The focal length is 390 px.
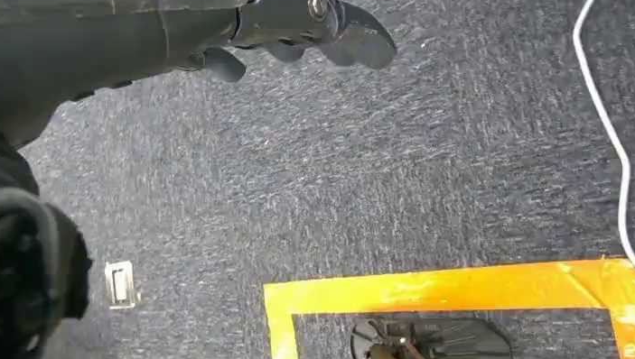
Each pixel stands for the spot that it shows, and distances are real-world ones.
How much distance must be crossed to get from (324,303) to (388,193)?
0.21 m

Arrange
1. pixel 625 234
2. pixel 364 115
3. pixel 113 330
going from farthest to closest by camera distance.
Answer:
pixel 113 330, pixel 364 115, pixel 625 234

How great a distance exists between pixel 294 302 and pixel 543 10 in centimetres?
57.2

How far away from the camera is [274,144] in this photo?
711mm

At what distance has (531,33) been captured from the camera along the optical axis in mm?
511

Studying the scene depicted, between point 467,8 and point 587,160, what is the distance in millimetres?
259

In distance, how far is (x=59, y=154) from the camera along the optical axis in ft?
3.71

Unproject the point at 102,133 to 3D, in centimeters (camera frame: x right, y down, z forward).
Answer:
(-57.5, -12.4, 101.6)

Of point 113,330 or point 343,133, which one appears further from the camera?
point 113,330

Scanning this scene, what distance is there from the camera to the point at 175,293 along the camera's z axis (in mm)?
838

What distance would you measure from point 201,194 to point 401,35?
49.3cm

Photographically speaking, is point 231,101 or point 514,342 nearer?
point 514,342

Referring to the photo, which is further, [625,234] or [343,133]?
[343,133]

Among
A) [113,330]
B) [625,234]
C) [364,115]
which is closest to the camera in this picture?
[625,234]

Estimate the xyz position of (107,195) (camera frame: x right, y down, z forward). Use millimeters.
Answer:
(-548, 41, 989)

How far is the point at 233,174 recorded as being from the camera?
759 millimetres

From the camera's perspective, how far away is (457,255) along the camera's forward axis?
533mm

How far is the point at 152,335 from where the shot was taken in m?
0.88

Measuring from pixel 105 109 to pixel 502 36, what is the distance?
0.95 m

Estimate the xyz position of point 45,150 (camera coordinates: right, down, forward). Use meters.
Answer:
(-0.852, -0.092, 1.179)

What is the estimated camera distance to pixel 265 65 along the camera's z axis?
732 millimetres

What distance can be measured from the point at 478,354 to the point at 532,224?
0.18 m

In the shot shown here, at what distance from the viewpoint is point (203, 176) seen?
0.81m
